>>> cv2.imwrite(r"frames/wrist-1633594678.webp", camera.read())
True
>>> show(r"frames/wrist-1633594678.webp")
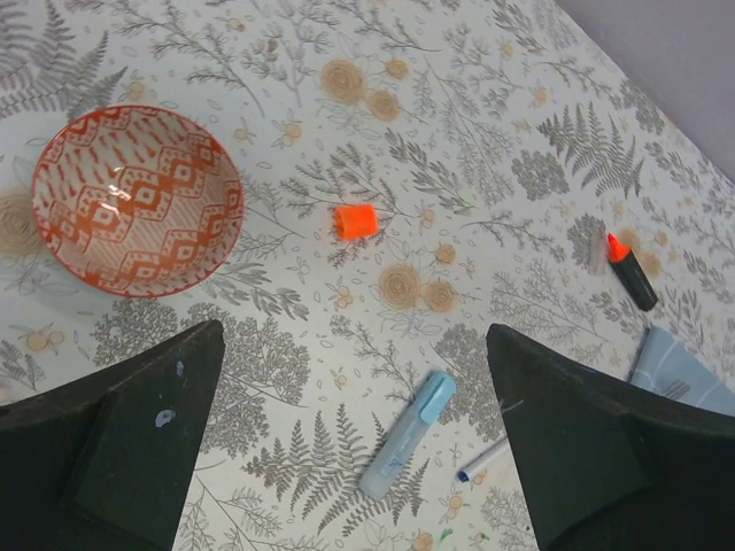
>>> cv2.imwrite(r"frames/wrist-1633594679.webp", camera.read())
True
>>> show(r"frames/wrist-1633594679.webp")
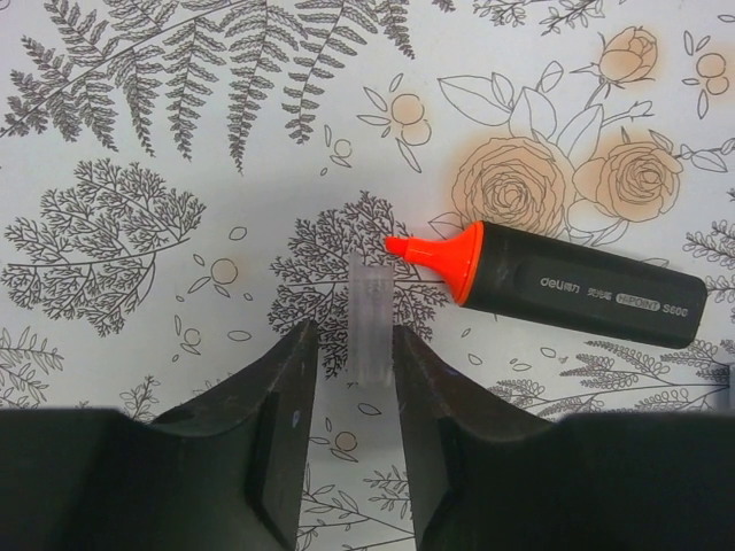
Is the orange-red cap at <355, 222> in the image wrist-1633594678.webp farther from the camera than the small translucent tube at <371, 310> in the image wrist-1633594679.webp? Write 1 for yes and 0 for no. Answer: 1
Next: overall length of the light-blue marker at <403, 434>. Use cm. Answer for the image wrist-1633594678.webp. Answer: 11.8
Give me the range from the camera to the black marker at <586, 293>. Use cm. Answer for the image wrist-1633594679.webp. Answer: 13.5
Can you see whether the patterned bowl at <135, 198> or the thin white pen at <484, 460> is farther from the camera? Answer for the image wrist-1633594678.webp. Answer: thin white pen
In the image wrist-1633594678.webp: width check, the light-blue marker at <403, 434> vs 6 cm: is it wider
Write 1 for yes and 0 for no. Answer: 0
